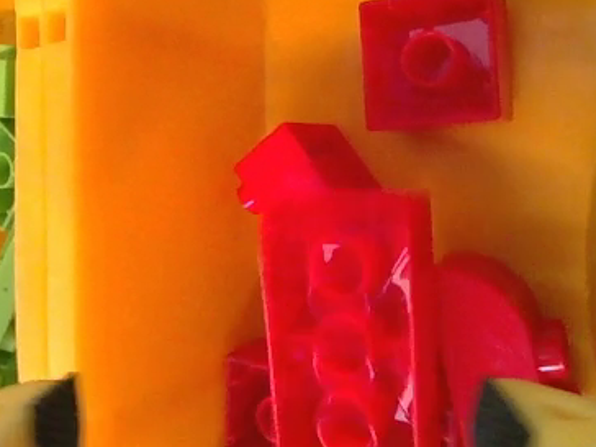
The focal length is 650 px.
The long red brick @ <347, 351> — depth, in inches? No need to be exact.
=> Around 5 inches.
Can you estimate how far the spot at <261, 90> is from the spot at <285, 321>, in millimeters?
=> About 79 millimeters.
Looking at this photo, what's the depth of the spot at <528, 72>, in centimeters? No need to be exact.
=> Its depth is about 16 centimeters.
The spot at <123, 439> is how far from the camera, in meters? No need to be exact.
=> That's 0.15 meters.
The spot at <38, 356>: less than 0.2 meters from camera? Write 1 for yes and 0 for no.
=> 1
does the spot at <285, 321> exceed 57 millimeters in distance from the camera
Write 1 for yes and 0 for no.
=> 1
